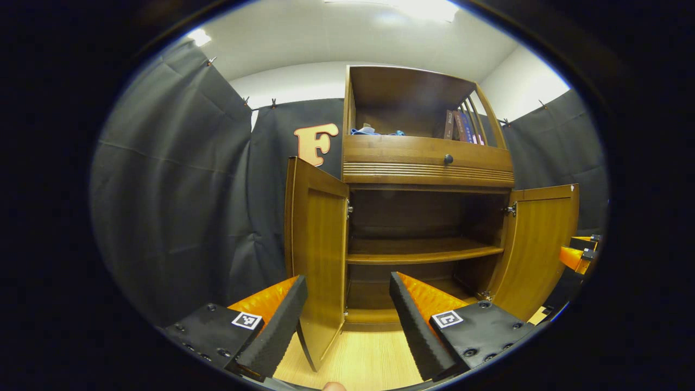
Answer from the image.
What's the distance from my viewpoint to the spot at (237,287)?
72.1 cm
Is the distance from the camera to the spot at (225,203) smaller than the distance from the camera to the spot at (364,79)?
nope
I need to know: is the spot at (230,228) nearer the camera than the wooden shoe cabinet seen at (429,163) is?
nope
